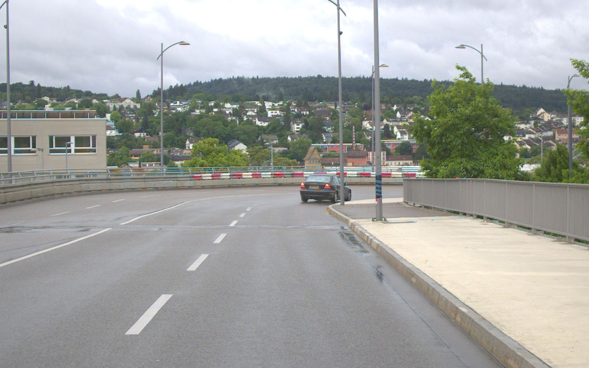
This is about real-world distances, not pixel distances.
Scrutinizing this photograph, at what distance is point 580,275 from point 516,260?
2.23 metres

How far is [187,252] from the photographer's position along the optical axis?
1870 centimetres

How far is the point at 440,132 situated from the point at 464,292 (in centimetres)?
2796

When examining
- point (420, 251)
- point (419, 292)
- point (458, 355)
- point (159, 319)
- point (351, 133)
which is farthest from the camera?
point (351, 133)

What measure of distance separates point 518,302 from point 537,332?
6.23 feet

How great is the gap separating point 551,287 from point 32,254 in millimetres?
9645

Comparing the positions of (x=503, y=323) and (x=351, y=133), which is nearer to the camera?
(x=503, y=323)

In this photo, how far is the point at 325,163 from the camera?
74.4 m

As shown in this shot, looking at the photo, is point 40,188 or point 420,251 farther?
point 40,188

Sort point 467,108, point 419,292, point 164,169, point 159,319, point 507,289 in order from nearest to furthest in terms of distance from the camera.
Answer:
1. point 159,319
2. point 507,289
3. point 419,292
4. point 467,108
5. point 164,169

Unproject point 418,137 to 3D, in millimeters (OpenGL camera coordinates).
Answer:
(4558, 1703, -39224)

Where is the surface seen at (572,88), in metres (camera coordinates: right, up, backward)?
(7.82, 2.68, -30.11)

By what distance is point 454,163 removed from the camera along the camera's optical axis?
38.3 metres

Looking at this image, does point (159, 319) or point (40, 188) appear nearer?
point (159, 319)

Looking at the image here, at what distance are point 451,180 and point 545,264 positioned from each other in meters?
17.8

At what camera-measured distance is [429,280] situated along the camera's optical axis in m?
13.1

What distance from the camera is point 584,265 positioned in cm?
1392

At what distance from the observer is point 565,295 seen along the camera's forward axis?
11086mm

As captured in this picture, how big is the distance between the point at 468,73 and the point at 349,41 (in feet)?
20.9

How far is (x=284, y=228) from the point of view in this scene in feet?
86.1

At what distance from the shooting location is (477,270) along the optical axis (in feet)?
45.4

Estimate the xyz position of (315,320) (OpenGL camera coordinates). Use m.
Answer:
(0.20, -1.34, -10.63)

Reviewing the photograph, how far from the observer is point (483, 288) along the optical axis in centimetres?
1188
